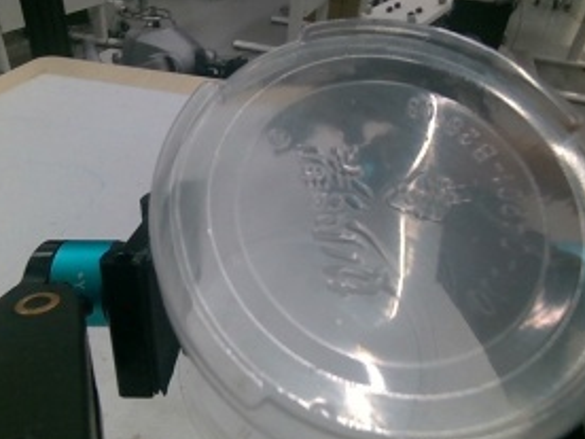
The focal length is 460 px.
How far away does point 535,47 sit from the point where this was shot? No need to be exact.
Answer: Estimated at 139 inches.
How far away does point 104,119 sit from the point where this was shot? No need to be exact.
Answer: Estimated at 19 inches.
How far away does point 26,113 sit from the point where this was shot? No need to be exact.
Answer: Estimated at 19 inches.
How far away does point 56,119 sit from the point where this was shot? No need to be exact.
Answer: Estimated at 18 inches.
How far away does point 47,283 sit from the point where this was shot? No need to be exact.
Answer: Estimated at 3 inches.
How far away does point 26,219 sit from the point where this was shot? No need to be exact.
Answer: Estimated at 13 inches.
